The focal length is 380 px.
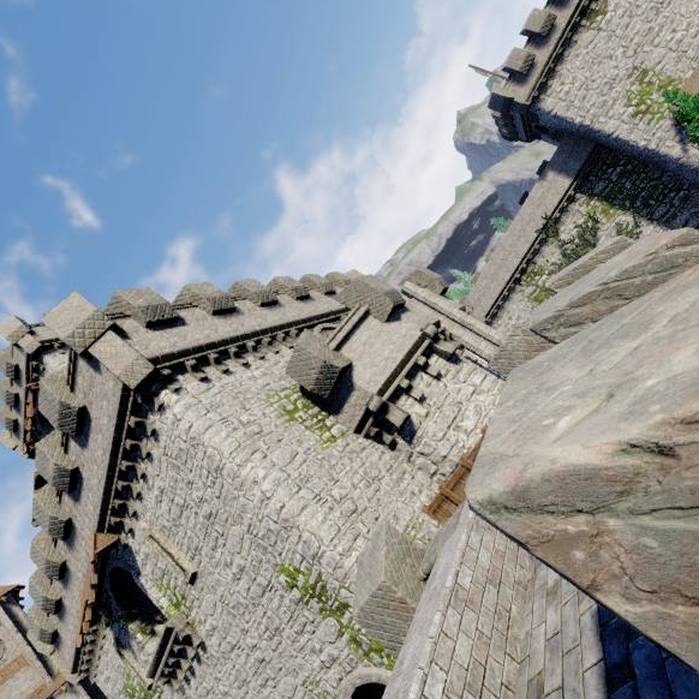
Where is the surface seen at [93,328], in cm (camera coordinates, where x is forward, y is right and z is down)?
(1162, -792, -63)

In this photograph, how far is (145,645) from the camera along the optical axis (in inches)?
594

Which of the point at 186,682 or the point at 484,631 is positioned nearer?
the point at 484,631

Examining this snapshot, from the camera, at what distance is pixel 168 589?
44.6 feet

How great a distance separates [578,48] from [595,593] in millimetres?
41402

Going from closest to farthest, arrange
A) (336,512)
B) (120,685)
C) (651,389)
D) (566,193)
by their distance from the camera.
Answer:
(651,389), (336,512), (120,685), (566,193)

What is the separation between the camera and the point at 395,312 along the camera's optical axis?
14.3 m

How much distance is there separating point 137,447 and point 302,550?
6.51 meters

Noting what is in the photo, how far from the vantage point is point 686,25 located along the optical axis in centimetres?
2783

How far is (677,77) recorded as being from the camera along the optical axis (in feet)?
93.5

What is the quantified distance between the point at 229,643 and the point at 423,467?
346 inches

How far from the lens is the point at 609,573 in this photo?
0.92 metres

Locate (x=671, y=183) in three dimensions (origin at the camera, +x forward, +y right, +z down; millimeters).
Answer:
(32044, 25771, -13268)

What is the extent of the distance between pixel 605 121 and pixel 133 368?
122 feet

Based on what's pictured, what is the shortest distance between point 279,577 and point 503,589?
7526 mm

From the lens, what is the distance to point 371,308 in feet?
46.7

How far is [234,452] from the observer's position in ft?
35.1

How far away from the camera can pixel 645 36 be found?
28840mm

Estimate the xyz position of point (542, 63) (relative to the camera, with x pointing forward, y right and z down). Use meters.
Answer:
(31.38, 15.06, -22.45)

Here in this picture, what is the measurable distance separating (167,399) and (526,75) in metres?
36.9

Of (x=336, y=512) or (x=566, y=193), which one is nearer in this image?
(x=336, y=512)

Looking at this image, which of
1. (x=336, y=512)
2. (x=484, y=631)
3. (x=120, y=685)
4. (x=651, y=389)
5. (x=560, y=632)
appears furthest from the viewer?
(x=120, y=685)
